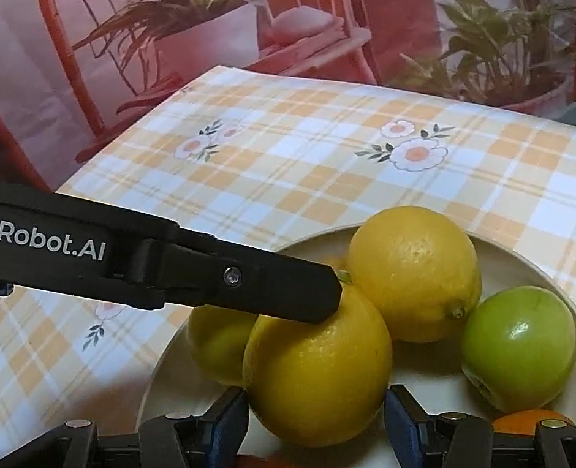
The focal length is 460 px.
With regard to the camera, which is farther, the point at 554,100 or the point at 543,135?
the point at 554,100

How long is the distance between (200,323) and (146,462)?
120mm

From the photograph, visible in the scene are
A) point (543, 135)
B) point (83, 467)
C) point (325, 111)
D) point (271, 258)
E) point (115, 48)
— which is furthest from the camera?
point (115, 48)

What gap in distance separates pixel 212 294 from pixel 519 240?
178mm

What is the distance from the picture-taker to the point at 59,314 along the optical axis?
309 millimetres

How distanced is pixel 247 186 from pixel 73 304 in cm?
15.7

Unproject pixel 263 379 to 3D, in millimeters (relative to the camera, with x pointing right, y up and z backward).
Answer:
(-8, -43, -133)

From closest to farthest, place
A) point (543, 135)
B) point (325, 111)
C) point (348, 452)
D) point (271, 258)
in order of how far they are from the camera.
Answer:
point (271, 258)
point (348, 452)
point (543, 135)
point (325, 111)

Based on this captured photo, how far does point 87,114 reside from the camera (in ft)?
1.970

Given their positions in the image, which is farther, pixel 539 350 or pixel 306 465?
pixel 306 465

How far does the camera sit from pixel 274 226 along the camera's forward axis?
0.967ft

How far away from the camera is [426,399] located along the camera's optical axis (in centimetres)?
17.4

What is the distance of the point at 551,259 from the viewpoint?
20.7 cm

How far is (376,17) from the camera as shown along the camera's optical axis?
0.611 meters

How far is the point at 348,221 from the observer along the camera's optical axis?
275 mm

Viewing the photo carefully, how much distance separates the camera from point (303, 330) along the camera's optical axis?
131mm

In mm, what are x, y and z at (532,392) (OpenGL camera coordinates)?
(84, -53, -134)

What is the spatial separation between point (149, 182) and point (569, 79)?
0.764 m

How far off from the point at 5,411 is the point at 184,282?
0.843 feet

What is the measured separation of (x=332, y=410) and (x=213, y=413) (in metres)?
0.038

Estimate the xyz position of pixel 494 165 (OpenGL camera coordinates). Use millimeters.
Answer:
(132, 47, -272)

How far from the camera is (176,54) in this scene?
1.897 feet

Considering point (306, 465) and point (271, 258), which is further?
point (306, 465)
